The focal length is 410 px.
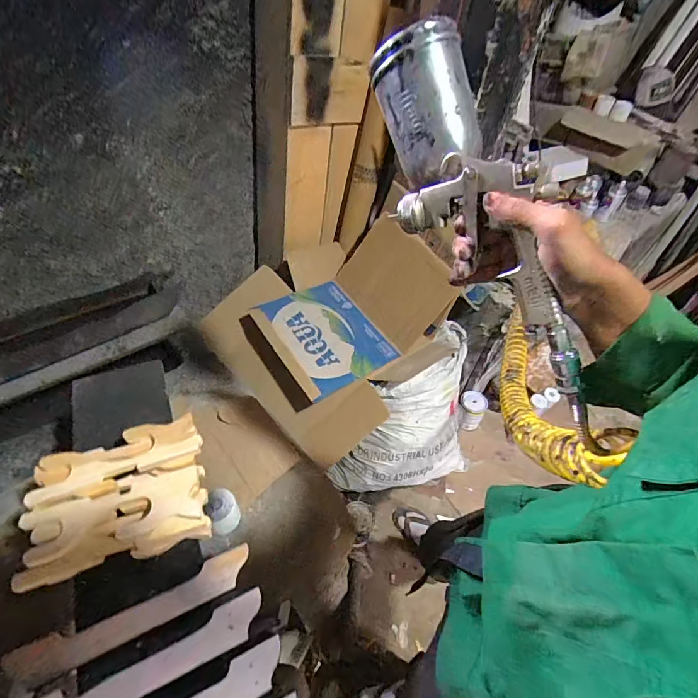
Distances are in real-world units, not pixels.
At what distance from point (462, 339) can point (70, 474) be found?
1003mm

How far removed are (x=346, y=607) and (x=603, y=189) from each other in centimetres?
173.5

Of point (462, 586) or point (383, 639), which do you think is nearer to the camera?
point (462, 586)

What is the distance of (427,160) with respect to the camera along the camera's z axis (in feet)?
1.258

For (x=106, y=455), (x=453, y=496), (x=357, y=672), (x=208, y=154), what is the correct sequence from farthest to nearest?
(x=453, y=496) > (x=208, y=154) > (x=357, y=672) > (x=106, y=455)

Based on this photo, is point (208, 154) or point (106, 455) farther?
point (208, 154)

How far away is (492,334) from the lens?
1.420 meters

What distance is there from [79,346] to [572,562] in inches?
46.94

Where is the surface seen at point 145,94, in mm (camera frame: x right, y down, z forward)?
(-503, -626, 1049)

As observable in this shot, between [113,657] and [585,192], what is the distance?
6.157 feet

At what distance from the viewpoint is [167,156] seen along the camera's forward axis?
1.154m

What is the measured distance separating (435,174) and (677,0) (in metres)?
1.891

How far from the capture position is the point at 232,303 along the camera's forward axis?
4.001 feet

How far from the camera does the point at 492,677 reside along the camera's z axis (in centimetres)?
35.7

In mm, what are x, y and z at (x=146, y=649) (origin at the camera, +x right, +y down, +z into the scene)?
(-246, 365, 470)

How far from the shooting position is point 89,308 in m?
1.095

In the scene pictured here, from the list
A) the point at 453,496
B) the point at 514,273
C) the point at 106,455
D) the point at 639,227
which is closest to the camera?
the point at 514,273

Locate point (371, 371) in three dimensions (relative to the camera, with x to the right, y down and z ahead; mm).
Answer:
(60, 64, 1111)

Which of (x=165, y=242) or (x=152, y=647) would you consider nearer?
(x=152, y=647)

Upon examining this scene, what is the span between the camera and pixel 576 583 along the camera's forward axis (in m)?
0.271

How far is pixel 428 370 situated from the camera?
1085 millimetres

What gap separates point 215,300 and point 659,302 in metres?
1.365

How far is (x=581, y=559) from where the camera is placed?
27.1 centimetres
